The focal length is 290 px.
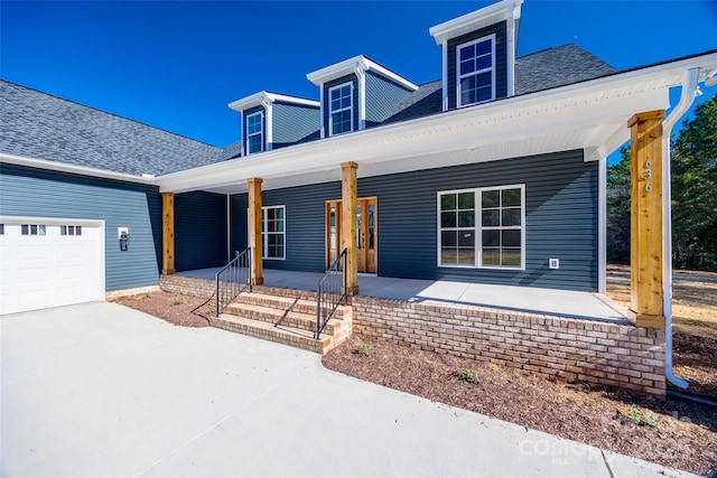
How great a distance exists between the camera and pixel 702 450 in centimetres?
237

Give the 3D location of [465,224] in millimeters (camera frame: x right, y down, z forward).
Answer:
(2376, -324, 6551)

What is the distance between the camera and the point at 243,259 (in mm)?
9844

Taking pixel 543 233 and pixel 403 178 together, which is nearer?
pixel 543 233

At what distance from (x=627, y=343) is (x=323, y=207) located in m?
6.82

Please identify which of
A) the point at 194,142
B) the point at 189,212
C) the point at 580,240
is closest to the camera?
the point at 580,240

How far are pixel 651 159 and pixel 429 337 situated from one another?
11.1ft

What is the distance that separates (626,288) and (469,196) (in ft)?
14.3

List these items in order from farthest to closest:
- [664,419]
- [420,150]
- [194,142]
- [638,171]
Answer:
[194,142], [420,150], [638,171], [664,419]

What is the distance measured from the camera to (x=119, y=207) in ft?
24.8

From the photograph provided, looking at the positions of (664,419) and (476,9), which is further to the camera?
(476,9)

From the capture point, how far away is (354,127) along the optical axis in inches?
288

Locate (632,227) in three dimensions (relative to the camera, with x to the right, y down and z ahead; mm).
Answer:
(3187, -130, 3432)

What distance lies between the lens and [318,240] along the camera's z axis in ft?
27.9

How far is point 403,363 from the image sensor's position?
13.1ft

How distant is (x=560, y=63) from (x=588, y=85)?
3926 mm

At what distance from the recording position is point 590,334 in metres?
3.46

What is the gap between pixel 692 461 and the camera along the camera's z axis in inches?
88.5

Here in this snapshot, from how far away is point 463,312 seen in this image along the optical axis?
4.18m

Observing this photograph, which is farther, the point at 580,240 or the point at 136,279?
the point at 136,279

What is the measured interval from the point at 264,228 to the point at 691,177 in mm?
16645

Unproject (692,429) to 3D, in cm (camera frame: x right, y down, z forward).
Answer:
(299, 170, 263)

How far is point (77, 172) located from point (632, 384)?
10624 millimetres
